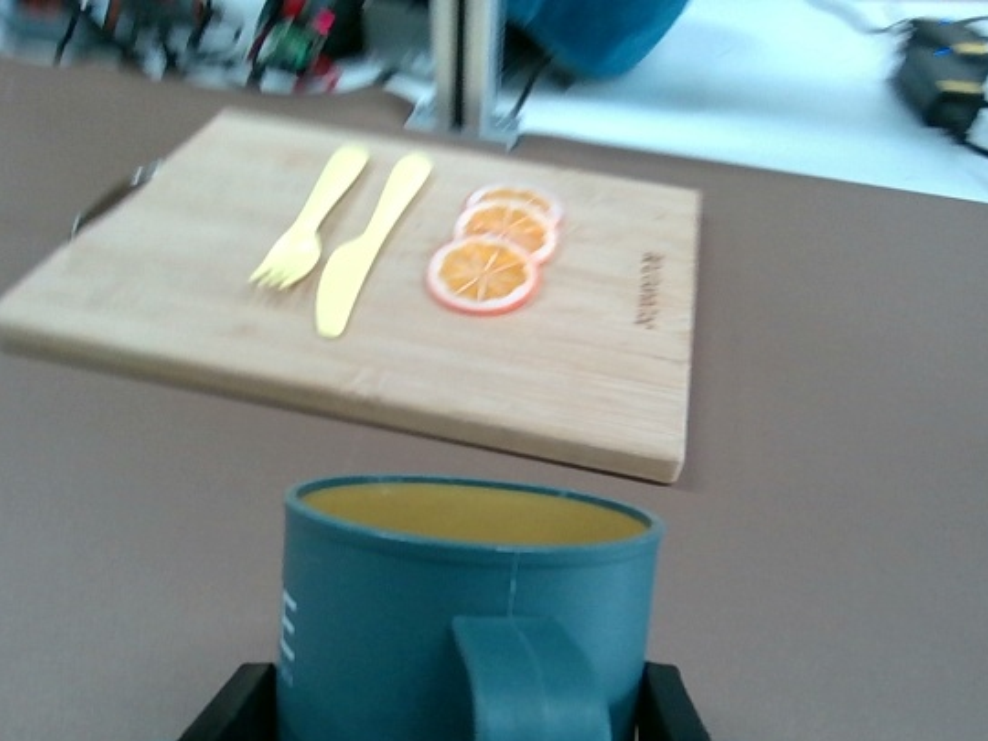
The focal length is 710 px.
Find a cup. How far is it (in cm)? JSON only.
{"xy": [465, 621], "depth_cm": 11.1}
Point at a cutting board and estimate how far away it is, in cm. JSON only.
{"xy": [575, 379], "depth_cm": 32.3}
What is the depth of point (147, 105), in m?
0.53
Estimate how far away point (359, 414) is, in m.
0.31
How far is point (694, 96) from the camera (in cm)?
62.2
